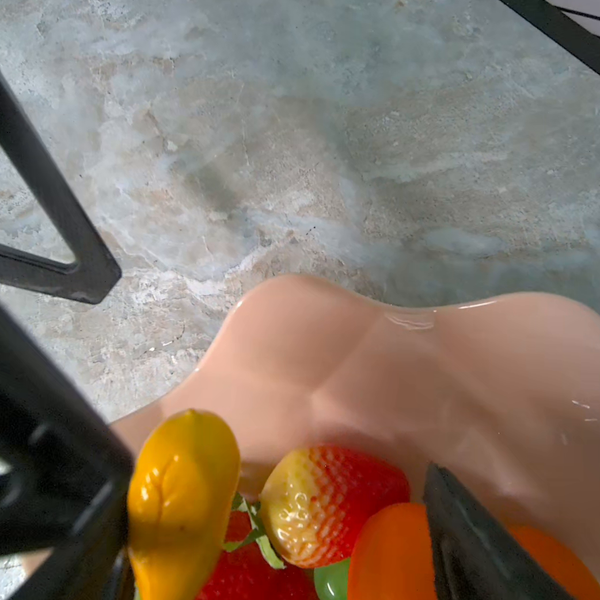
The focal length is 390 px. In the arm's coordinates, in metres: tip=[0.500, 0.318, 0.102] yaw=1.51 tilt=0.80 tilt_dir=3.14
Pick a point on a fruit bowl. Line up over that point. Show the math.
Fruit bowl: pixel (488, 387)
Where the gripper would land: (287, 468)
Offset right in the image: about 0.077 m
Offset up in the image: about 0.027 m
Image right, in the arm's axes = (cos(yaw), sin(yaw)) = (cos(1.51), sin(1.51)) = (0.061, 0.998)
Image up, in the arm's axes = (-sin(yaw), cos(yaw)) = (-0.998, 0.061)
Move = offset right * image right + offset up * image up = 0.077 * (0.061, 0.998) + 0.027 * (-0.998, 0.061) = (-0.022, 0.078) m
Goal = tip + move = (0.500, 0.318) + (-0.022, 0.078) = (0.478, 0.396) m
Distance to move = sqrt((-0.022)^2 + 0.078^2) = 0.081 m
Lined up already (within 0.02 m)? 0.081 >= 0.02, so no
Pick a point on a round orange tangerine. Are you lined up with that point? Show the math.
Round orange tangerine: pixel (392, 577)
Where the gripper would land: (287, 468)
Offset right in the image: about 0.031 m
Offset up in the image: about -0.025 m
Image right, in the arm's axes = (cos(yaw), sin(yaw)) = (cos(1.51), sin(1.51)) = (0.061, 0.998)
Image up, in the arm's axes = (-sin(yaw), cos(yaw)) = (-0.998, 0.061)
Move = offset right * image right + offset up * image up = 0.031 * (0.061, 0.998) + (-0.025) * (-0.998, 0.061) = (0.027, 0.029) m
Goal = tip + move = (0.500, 0.318) + (0.027, 0.029) = (0.527, 0.347) m
Distance to move = sqrt(0.027^2 + 0.029^2) = 0.040 m
Lined up (within 0.02 m)? 0.040 >= 0.02, so no
